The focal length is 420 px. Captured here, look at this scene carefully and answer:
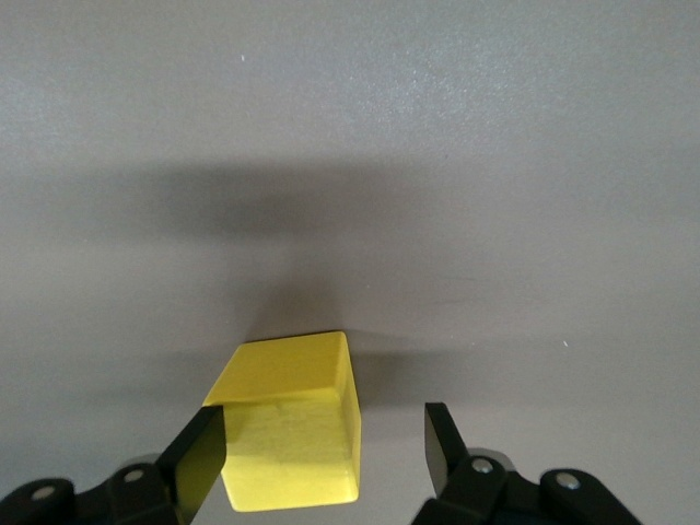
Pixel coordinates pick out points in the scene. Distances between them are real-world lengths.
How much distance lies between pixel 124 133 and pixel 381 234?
11.1cm

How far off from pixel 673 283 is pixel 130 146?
0.23 metres

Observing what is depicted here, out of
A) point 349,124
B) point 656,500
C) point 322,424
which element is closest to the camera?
point 322,424

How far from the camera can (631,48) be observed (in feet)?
0.51

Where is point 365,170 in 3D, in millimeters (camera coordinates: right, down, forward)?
(5, -38, 170)

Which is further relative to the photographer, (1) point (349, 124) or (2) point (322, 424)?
(1) point (349, 124)

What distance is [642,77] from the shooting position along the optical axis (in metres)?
0.16

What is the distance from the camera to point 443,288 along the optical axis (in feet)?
0.60

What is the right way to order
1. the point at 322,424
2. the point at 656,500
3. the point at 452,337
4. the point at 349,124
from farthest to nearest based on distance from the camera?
the point at 656,500 > the point at 452,337 > the point at 349,124 > the point at 322,424

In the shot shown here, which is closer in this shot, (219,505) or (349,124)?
(349,124)

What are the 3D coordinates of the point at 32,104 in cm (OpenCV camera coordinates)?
(-12.7, -6.3, 16.6)

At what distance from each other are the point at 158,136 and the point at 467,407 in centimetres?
18.0

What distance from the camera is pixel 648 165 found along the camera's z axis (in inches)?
6.59

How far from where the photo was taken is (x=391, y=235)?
17.7cm

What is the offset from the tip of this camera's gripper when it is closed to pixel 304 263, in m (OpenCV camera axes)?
(-0.010, -0.060, 0.018)

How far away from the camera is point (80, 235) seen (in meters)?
0.18

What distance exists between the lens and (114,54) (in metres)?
0.16

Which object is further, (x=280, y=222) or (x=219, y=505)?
(x=219, y=505)

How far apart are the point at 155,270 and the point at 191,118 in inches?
2.63

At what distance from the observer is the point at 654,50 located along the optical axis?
0.16 m

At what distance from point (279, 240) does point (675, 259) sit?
0.551ft

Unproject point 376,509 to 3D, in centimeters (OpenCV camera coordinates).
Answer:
(1.2, 12.6, 21.7)

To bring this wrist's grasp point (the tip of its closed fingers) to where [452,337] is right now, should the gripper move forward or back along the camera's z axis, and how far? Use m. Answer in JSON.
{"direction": "forward", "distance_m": 0.026}

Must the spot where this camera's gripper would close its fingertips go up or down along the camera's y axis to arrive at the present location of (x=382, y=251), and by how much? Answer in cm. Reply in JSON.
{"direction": "up", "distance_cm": 6.5}

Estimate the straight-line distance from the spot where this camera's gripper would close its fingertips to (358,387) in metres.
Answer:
0.04

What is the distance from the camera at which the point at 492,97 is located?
0.16 m
